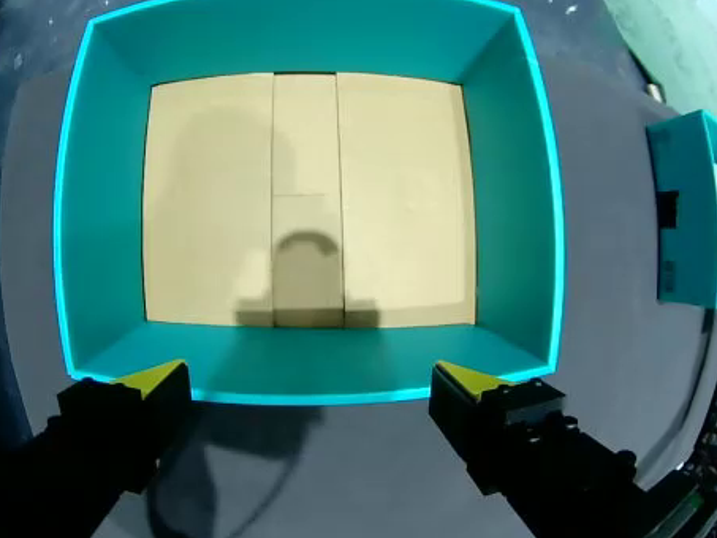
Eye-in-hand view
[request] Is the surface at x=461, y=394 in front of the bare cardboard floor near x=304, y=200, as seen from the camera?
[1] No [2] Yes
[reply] [2] Yes
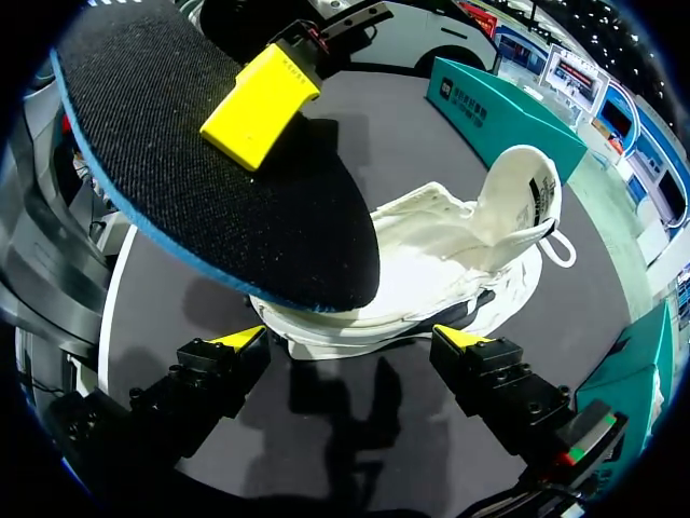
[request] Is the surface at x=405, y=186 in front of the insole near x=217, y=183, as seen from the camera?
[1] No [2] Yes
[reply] [1] No
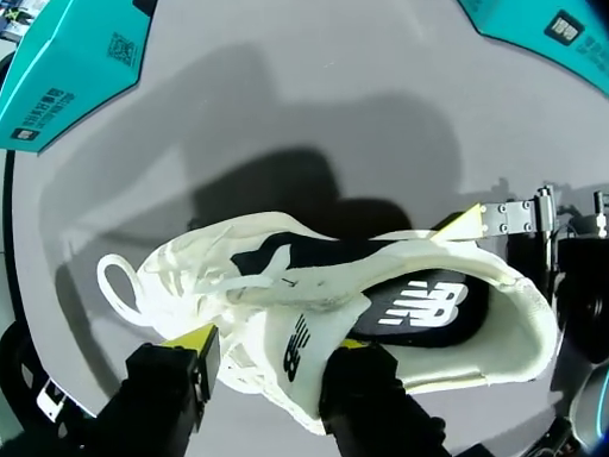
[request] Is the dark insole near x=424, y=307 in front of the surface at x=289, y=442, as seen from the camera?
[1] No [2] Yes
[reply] [2] Yes
